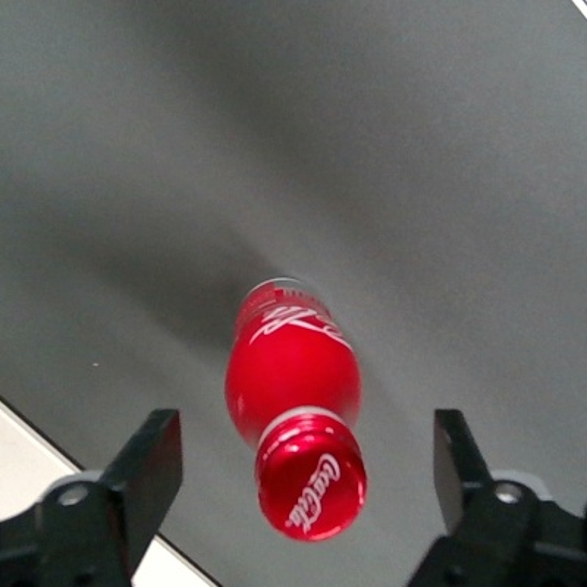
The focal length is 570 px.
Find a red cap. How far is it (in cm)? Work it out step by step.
Position in the image: (310, 468)
Opposite edges: (294, 416), (324, 537)
Apparent span = √((324 - 294)² + (537 - 416)²) = 125 px
True span ≈ 3.0 cm
Depth = focal length × true span / apparent span = 570 × 3.0 / 125 = 13.7 cm
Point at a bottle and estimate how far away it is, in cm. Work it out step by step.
Position in the image: (294, 380)
Opposite edges: (231, 414), (358, 406)
Apparent span = √((358 - 231)² + (414 - 406)²) = 127 px
True span ≈ 4.4 cm
Depth = focal length × true span / apparent span = 570 × 4.4 / 127 = 19.7 cm
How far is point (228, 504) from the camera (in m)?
0.32
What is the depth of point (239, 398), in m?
0.19
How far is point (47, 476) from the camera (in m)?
0.30
